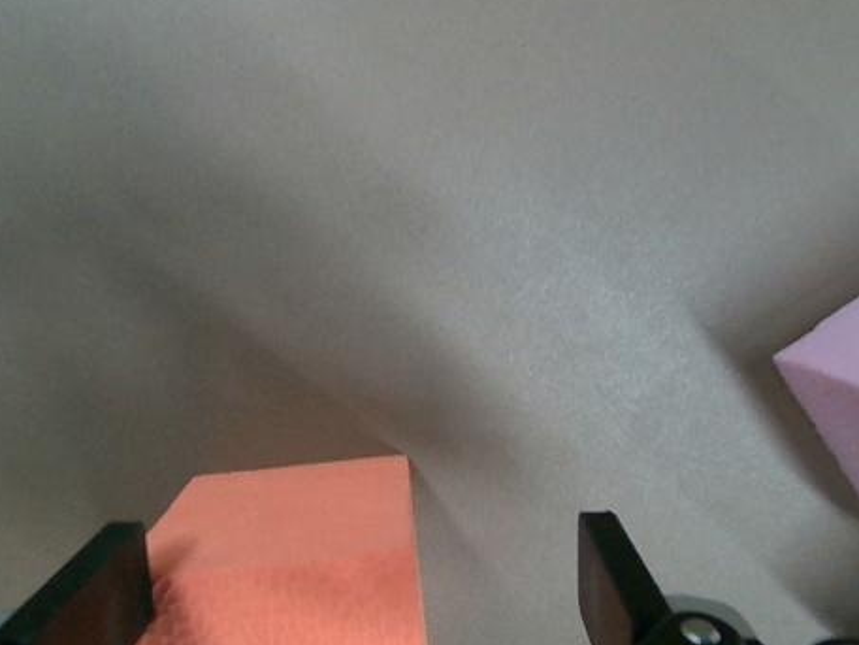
From the hand's current position, the orange block is to the left.
